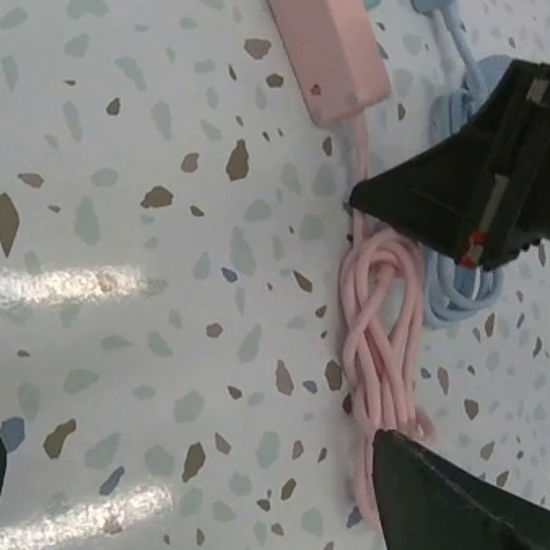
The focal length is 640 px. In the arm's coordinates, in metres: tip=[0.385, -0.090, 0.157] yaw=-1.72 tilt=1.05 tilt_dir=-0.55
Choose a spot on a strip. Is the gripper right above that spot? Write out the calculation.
Strip: at (316, 20)
Where the gripper would land: (2, 417)
Offset right in the picture ≈ 0.160 m
Offset up in the picture ≈ 0.220 m
Picture right, in the arm's axes = (cos(yaw), sin(yaw)) = (cos(-1.72), sin(-1.72)) = (-0.149, -0.989)
Picture up, in the arm's axes = (-sin(yaw), cos(yaw)) = (0.989, -0.149)
Move = offset right * picture right + offset up * picture up = 0.160 * (-0.149, -0.989) + 0.220 * (0.989, -0.149) = (0.194, -0.191) m
Target = tip + move = (0.385, -0.090) + (0.194, -0.191) = (0.579, -0.281) m
Length of the move = sqrt(0.194^2 + (-0.191)^2) = 0.272 m
Lined up (within 0.02 m)? 0.272 >= 0.02, so no
